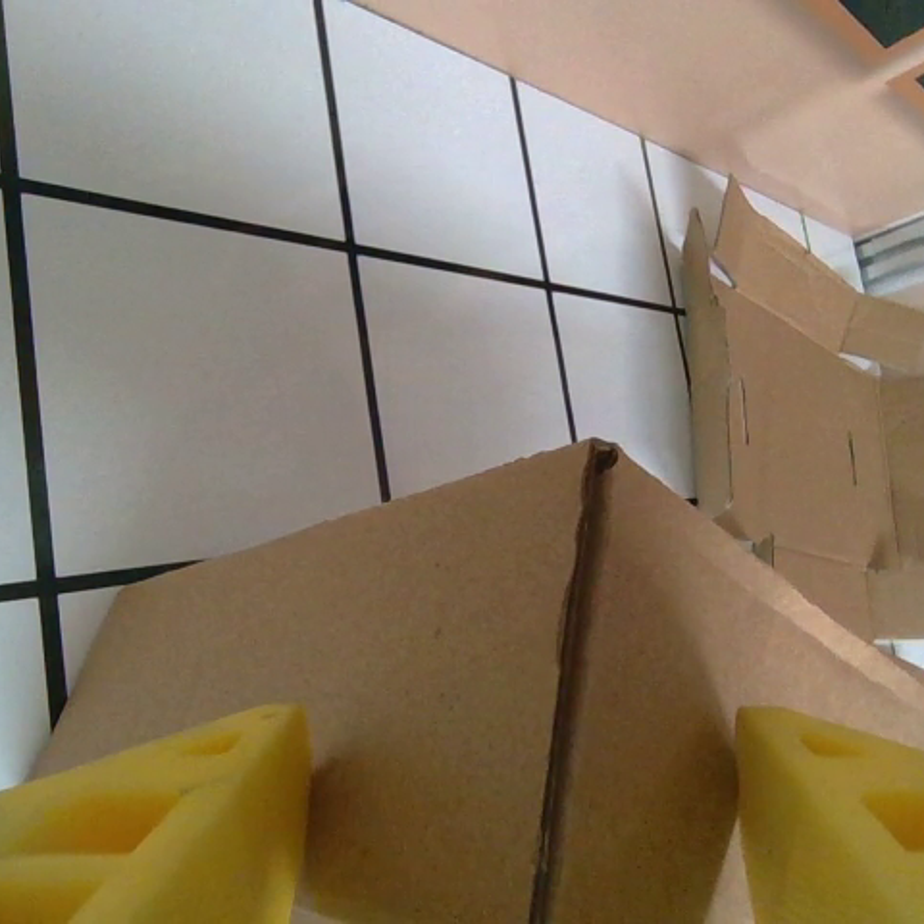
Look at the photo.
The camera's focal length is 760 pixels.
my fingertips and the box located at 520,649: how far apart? Around 0.020 meters.
